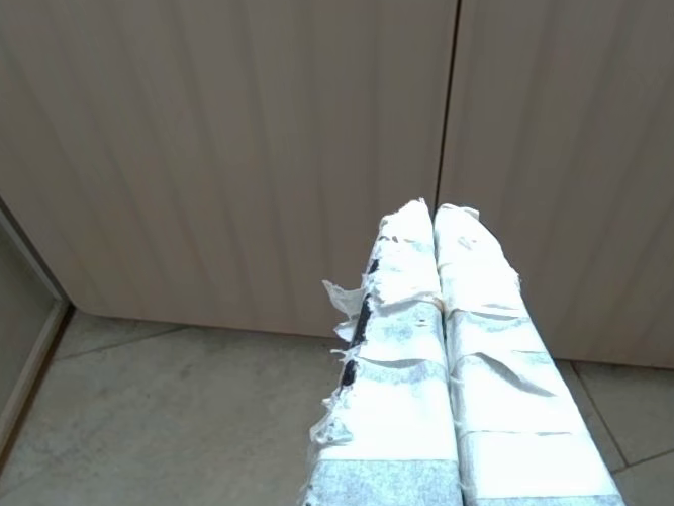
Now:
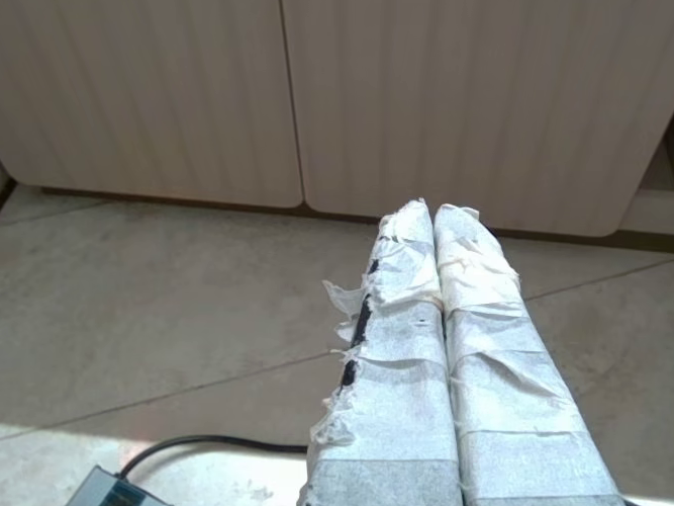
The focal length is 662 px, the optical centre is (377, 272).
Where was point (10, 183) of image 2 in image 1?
[70, 309]
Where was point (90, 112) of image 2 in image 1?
[181, 253]
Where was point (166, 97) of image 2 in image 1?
[276, 240]
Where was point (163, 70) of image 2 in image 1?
[279, 215]
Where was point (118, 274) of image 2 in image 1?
[204, 422]
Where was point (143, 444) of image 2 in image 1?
out of view
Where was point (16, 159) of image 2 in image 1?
[85, 292]
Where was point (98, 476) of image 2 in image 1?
out of view
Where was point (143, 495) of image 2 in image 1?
out of view
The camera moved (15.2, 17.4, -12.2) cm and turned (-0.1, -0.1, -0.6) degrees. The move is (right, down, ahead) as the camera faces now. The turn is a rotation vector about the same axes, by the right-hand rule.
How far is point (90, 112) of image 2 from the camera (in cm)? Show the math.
In image 1: (181, 253)
Lens distortion: small
Corrected for the turn = (181, 253) rotated by (0.1, 0.1, 0.6) degrees = (182, 250)
Disparity in y = 250 − 112 = 138 px
Pixels from centre = 250 − 272 = -22 px
Depth = (focal length × move down − pixels from centre × move ahead) / disparity = (662 × 17.4 − (-22) × (-12.2)) / 138 = (11518.8 − 268.4) / 138 = 11250.4 / 138 = 81.5 cm
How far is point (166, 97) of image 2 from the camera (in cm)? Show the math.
In image 1: (276, 240)
Lens distortion: small
Corrected for the turn = (276, 240) rotated by (0.1, 0.1, 0.6) degrees = (278, 238)
Disparity in y = 238 − 97 = 141 px
Pixels from centre = 238 − 272 = -34 px
Depth = (focal length × move down − pixels from centre × move ahead) / disparity = (662 × 17.4 − (-34) × (-12.2)) / 141 = (11518.8 − 414.8) / 141 = 11104 / 141 = 78.8 cm
